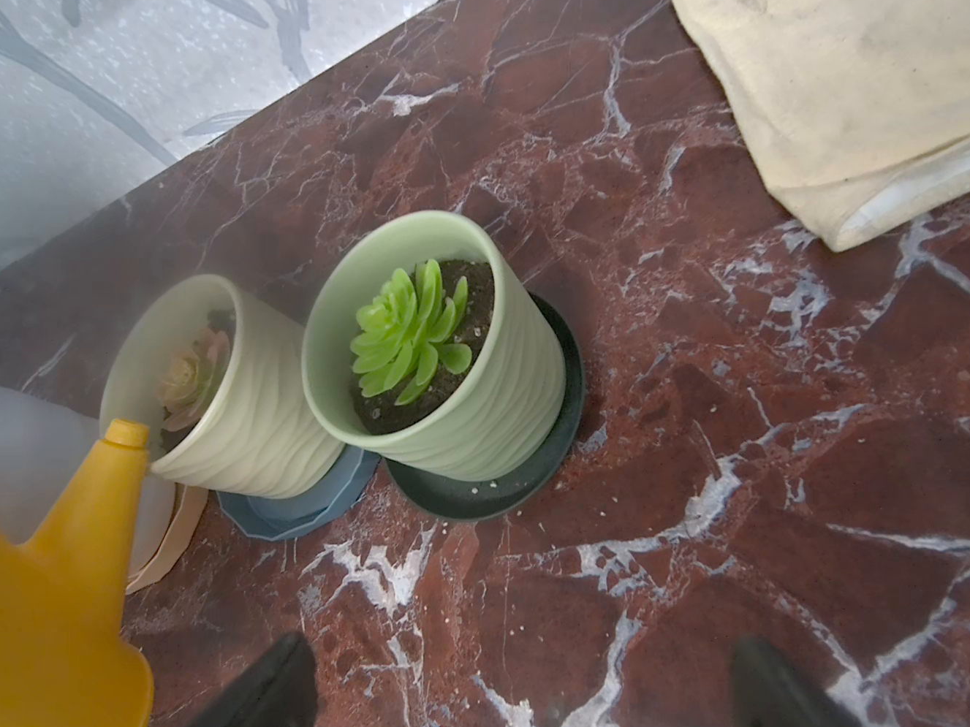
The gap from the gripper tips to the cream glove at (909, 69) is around 12.4 in.
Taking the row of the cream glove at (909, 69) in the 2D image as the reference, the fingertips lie below it.
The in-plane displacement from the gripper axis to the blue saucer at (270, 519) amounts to 6.4 in to the left and 5.2 in down.
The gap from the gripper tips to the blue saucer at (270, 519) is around 10.9 in.
